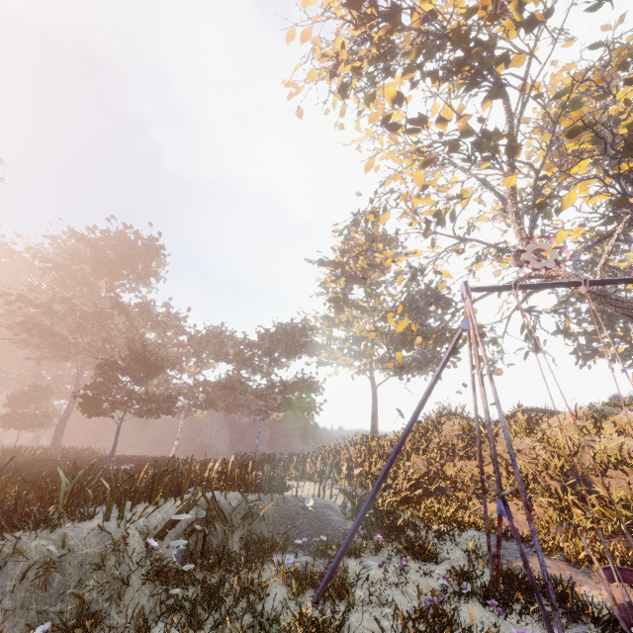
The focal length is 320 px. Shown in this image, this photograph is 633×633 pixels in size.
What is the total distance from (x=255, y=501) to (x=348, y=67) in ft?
62.4

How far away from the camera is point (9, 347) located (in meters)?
45.9

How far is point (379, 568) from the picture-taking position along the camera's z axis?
6.88 m

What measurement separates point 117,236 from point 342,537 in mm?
41532

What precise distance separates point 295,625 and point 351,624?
1.11 meters

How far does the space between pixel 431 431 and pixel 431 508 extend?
313 inches

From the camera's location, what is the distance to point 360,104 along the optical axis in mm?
22438

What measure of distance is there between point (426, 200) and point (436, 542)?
14.1 m

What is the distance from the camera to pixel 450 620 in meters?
4.93

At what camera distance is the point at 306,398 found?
40.8 metres

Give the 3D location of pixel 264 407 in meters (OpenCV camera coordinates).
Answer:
(-6.61, 11.65, 40.31)

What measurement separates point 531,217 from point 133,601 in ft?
76.6

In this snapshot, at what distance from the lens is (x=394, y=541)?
864 centimetres

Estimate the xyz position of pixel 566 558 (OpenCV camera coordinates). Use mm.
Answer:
(6220, 6023, 7883)

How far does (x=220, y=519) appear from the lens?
8531mm

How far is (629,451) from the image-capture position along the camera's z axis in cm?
1157

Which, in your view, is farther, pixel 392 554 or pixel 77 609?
pixel 392 554

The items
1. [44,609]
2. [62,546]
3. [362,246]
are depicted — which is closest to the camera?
[44,609]

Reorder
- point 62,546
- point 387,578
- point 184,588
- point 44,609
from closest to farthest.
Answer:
point 44,609
point 62,546
point 184,588
point 387,578

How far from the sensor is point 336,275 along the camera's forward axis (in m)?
46.3

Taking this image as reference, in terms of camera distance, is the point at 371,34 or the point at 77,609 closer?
the point at 77,609

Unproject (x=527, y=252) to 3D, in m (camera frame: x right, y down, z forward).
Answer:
(4.98, -1.50, 7.46)

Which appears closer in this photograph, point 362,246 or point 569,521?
point 569,521
